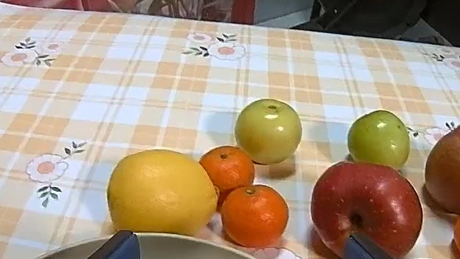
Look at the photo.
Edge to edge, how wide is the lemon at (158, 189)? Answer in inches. 2.5 in
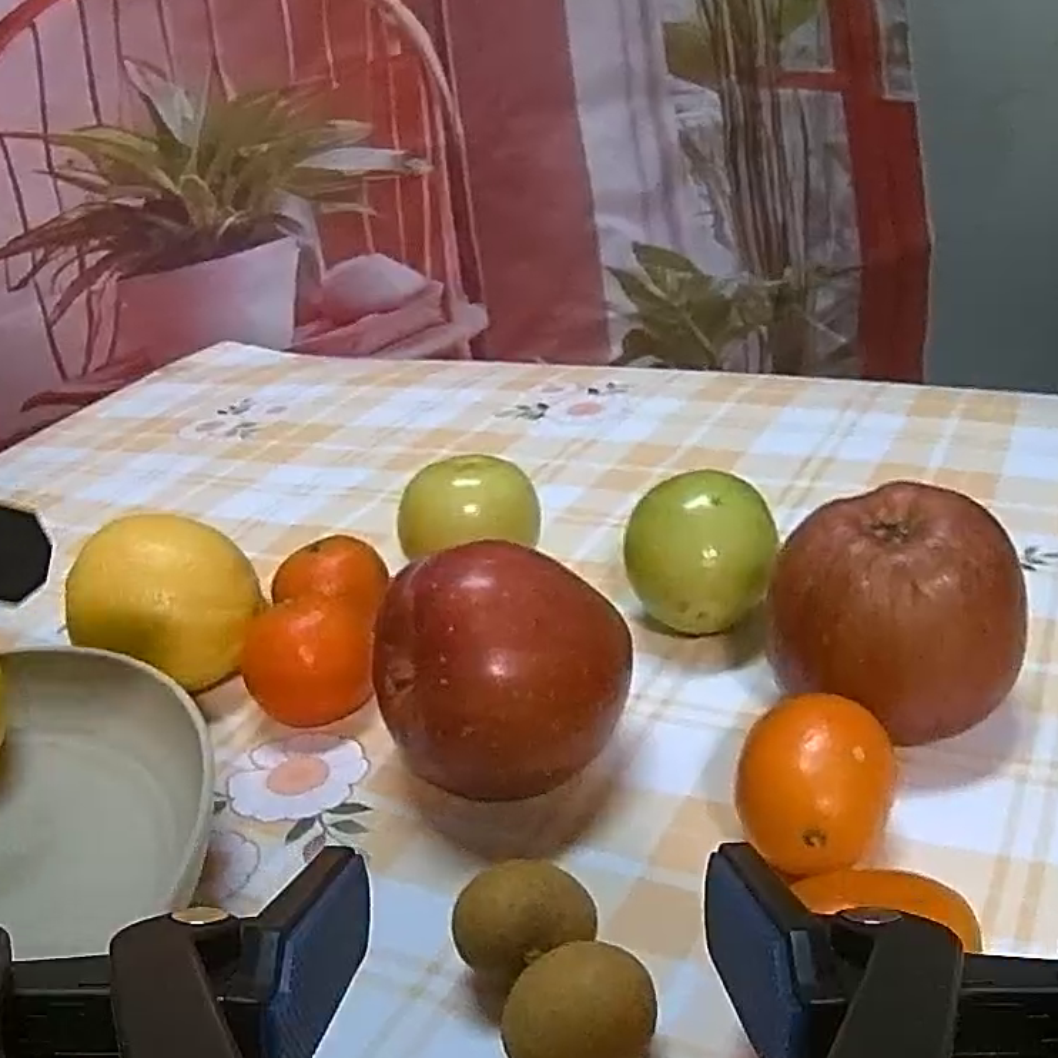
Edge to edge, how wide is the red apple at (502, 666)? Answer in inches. 2.4 in
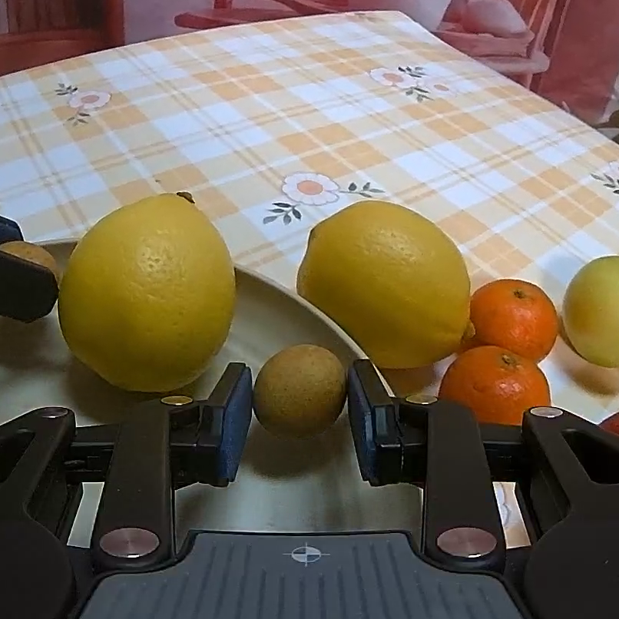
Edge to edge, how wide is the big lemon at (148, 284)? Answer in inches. 2.1 in
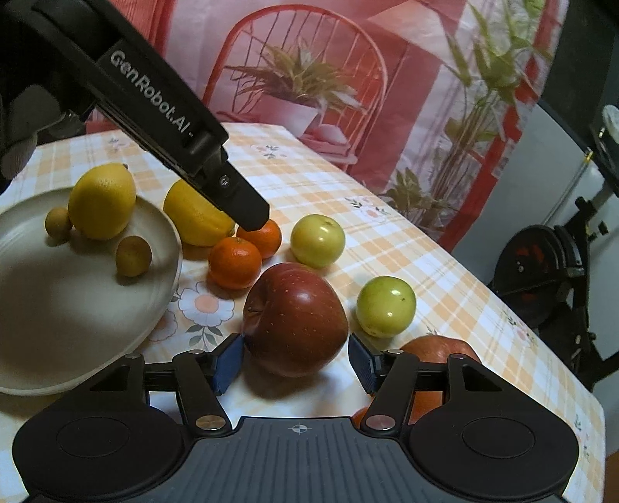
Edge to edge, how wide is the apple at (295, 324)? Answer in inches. 2.2 in
